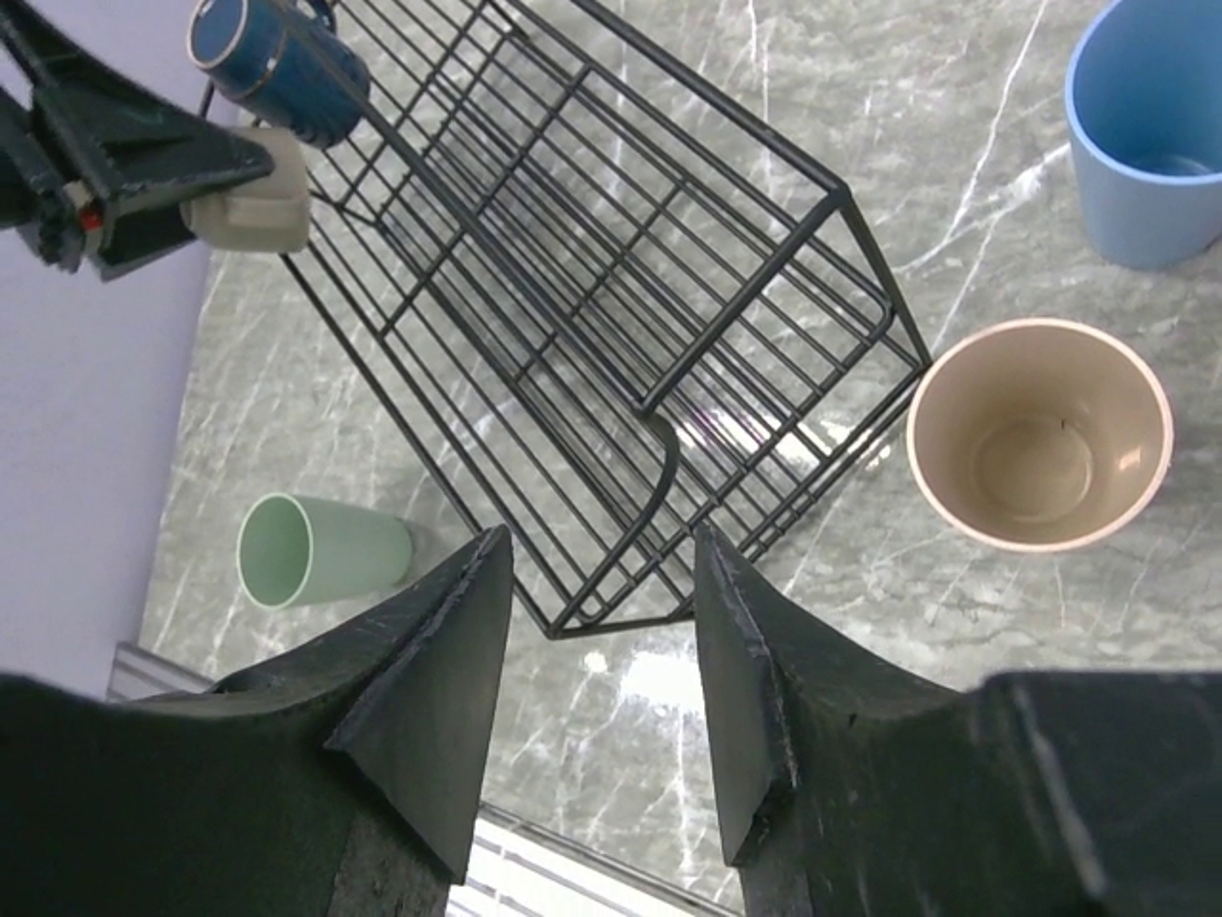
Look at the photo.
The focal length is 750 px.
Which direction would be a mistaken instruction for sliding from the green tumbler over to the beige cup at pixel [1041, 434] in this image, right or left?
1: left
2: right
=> 1
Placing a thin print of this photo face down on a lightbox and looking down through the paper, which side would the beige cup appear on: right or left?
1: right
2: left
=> 2
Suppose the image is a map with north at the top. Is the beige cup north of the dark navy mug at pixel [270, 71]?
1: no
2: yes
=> 1
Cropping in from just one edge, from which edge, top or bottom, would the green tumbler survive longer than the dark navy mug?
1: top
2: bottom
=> 1
